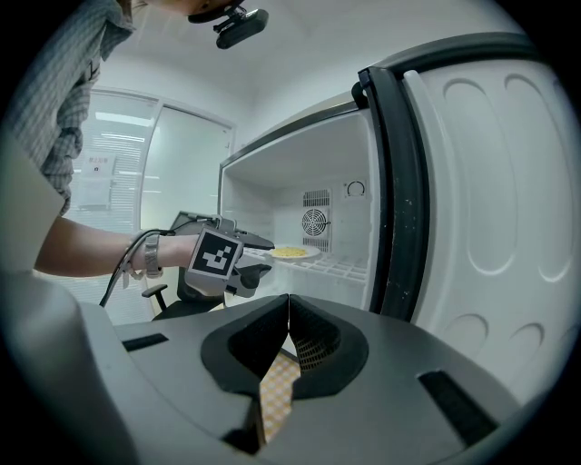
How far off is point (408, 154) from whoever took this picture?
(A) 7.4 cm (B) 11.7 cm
A
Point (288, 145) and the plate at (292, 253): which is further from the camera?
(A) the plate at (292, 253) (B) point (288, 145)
A
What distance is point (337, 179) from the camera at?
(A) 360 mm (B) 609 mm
A
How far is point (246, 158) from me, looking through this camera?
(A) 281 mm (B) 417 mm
A
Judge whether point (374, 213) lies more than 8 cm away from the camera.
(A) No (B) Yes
B
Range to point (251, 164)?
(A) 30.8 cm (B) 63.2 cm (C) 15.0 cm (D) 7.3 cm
A
